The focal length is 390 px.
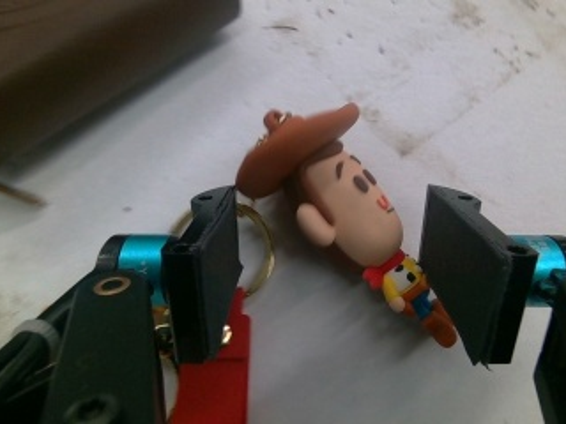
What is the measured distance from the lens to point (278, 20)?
154 millimetres

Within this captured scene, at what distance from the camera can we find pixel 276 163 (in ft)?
0.348

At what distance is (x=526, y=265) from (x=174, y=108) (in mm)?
117

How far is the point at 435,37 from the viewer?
15.2 cm

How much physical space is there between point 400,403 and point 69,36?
13.4 centimetres

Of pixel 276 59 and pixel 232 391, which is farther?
pixel 276 59

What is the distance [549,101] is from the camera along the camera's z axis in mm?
141

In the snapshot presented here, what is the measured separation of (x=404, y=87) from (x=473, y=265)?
8.9 cm

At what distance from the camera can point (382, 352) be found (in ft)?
0.346

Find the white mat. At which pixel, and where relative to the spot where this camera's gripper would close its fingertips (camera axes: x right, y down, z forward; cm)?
(542, 87), offset (8.6, -5.6, 3.0)

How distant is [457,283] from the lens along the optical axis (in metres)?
0.080

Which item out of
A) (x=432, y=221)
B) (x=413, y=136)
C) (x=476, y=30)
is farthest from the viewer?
(x=476, y=30)

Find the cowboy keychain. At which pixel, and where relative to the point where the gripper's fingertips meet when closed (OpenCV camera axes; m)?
(345, 207), offset (0.003, -0.009, -0.010)

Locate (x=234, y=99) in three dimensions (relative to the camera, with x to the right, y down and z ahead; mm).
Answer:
(-17, -40, 138)

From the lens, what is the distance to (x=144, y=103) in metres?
0.137

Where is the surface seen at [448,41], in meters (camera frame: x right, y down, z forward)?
(0.066, -0.069, 0.151)

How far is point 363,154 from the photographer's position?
0.426ft

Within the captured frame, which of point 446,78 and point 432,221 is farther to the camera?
point 446,78

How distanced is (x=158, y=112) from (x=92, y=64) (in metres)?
0.028
